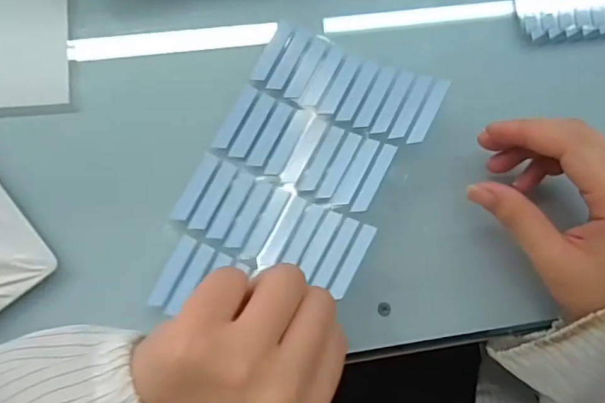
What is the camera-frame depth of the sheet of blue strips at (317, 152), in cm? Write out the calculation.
Edge pixels: (309, 32), (165, 316)
Real size across the line of sight ≈ 17.9 cm
Apparent size = sqrt((309 - 165)^2 + (316 - 32)^2) = 318 px
Focal length ≈ 490 px
Distance = focal length * real size / apparent size = 490 * 17.9 / 318 = 27.6 cm
